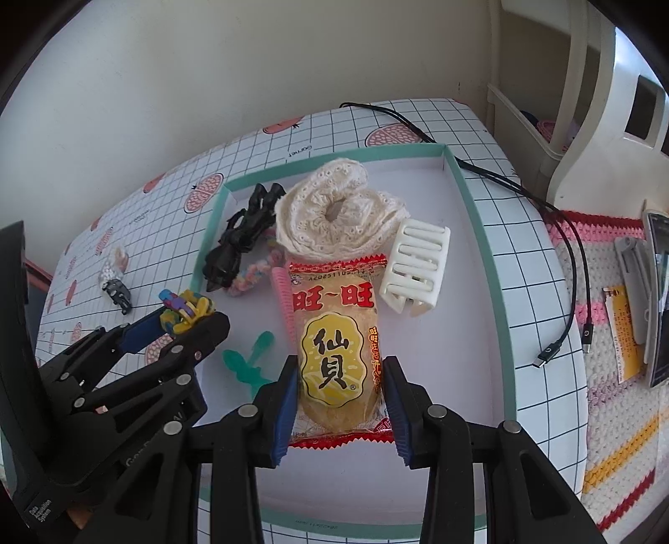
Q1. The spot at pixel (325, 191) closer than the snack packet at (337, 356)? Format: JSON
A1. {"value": false}

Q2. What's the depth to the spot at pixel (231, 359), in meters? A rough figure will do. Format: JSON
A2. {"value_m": 0.16}

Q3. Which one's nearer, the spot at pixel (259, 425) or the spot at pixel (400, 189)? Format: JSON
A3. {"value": "spot at pixel (259, 425)"}

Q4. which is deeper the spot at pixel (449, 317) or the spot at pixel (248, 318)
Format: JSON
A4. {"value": "spot at pixel (248, 318)"}

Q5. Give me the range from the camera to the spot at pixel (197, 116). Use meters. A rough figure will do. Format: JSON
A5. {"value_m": 0.35}

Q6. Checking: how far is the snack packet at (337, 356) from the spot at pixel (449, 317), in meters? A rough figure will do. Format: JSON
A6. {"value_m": 0.09}

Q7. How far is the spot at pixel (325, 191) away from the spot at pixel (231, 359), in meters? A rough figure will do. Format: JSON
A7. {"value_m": 0.13}

